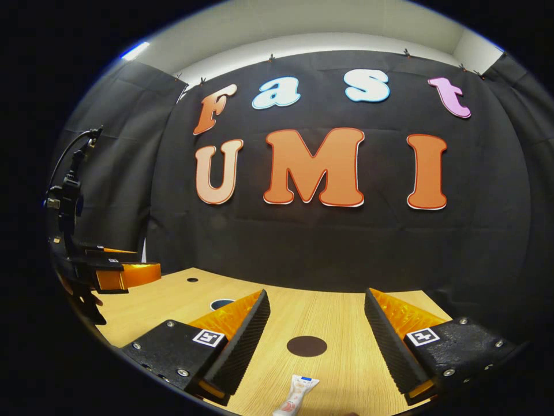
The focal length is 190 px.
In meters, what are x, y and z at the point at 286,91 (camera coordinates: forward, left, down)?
(0.685, -0.009, -0.601)

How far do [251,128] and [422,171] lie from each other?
71.6cm

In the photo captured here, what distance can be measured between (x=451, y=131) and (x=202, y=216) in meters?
1.171

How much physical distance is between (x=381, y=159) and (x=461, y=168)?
0.351 meters

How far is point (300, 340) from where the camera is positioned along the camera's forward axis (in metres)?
0.319

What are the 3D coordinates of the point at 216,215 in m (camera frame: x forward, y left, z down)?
(0.788, 0.273, 0.034)

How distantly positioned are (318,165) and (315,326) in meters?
0.579

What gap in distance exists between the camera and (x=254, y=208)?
2.358ft

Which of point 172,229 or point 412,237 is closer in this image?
point 412,237

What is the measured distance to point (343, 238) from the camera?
0.595 m

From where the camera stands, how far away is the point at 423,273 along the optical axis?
0.479 meters

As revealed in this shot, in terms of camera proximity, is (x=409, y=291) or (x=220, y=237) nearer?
(x=409, y=291)

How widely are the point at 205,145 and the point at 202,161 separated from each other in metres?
0.092

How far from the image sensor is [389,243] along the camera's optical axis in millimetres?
536

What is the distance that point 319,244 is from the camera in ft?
2.059

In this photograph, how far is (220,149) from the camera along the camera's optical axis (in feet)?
2.587

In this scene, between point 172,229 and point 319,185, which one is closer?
point 319,185

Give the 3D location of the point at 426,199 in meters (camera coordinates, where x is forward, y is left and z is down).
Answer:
(0.482, -0.508, -0.038)

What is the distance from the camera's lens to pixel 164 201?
83.0cm

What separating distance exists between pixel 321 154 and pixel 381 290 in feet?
2.038

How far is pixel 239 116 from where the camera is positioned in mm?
763
